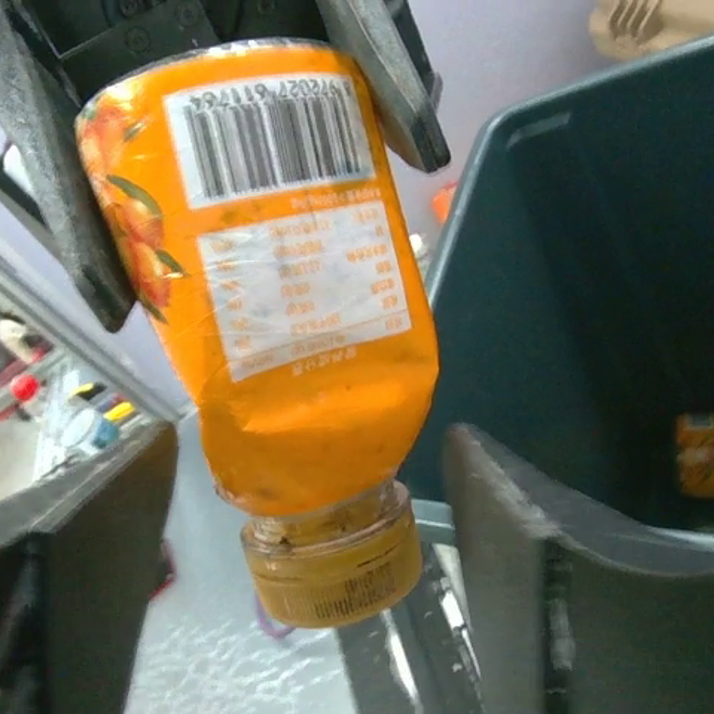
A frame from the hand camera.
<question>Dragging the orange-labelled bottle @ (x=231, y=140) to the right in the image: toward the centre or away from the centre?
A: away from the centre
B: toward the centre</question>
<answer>B</answer>
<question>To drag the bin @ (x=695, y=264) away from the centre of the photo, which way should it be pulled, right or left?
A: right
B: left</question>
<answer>A</answer>
